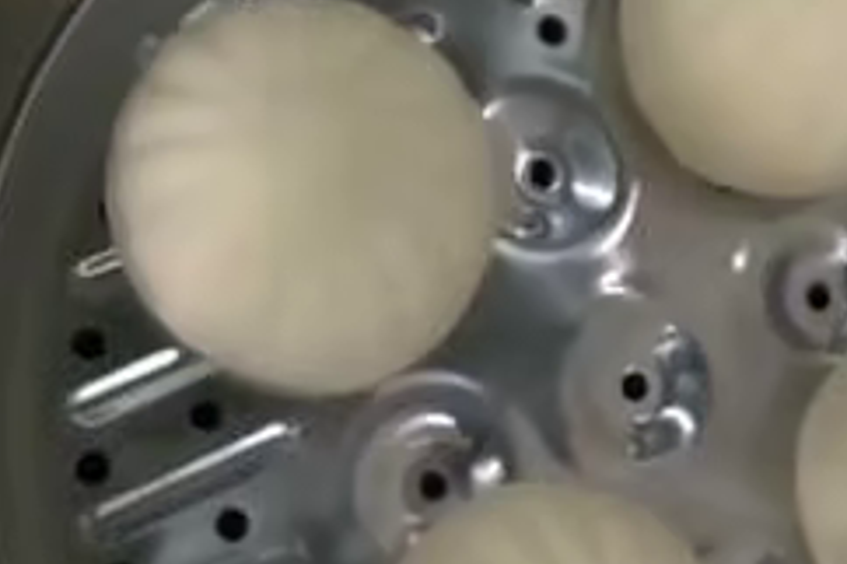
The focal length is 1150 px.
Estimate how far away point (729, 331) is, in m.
0.263
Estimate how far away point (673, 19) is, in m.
0.237
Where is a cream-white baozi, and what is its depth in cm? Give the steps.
Location: (306, 197)
Opposite edges: (126, 103), (476, 278)
Size in pixels = √((476 − 126)² + (278 − 103)²) = 391 px
Actual size ≈ 7.1 cm
Depth = focal length × actual size ÷ size in pixels = 1150 × 7.1 ÷ 391 = 20.9 cm
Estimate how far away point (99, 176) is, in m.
0.232
